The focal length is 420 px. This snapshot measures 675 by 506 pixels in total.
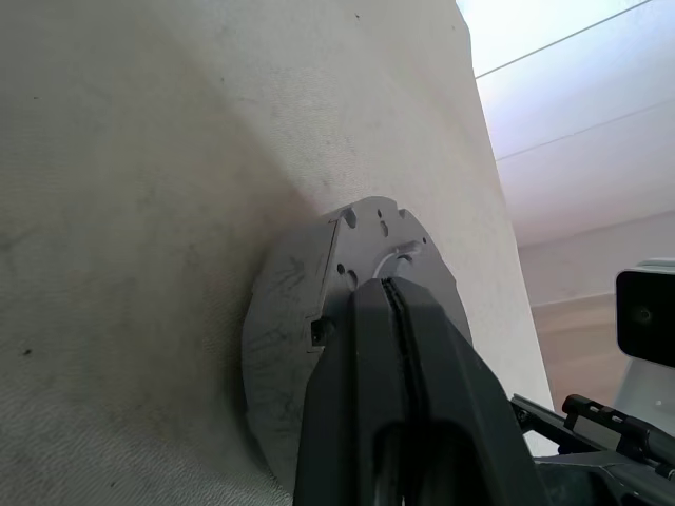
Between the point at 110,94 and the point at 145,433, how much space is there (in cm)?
7.4

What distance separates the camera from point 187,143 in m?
0.11

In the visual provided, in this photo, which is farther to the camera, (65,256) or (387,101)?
(387,101)

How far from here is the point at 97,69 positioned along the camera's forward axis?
0.09 metres

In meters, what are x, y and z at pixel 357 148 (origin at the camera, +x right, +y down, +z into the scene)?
(0.009, -0.052, 0.201)

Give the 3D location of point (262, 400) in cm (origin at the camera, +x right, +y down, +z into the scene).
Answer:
(-1.7, 3.4, 9.6)

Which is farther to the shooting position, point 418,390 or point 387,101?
point 387,101

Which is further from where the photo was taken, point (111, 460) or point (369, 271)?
point (369, 271)

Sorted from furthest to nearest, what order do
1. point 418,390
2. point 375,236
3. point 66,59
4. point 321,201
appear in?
point 321,201, point 375,236, point 66,59, point 418,390

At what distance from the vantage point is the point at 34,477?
0.213 feet

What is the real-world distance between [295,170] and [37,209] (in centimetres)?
8.9

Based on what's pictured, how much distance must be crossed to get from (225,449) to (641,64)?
103.8 centimetres

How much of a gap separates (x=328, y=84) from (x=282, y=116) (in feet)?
0.17

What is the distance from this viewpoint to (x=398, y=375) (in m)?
0.06

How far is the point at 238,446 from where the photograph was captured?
3.93 inches

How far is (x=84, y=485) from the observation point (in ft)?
0.23

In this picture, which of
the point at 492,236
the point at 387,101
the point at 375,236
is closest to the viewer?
the point at 375,236

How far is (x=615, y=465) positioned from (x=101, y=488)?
0.428 ft

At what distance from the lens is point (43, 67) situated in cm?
8.2

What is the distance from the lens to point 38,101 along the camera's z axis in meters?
0.08

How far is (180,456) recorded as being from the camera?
0.09 meters

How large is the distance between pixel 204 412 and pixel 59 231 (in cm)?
4.9

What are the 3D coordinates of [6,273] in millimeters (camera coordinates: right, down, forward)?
(-55, 3, 69)
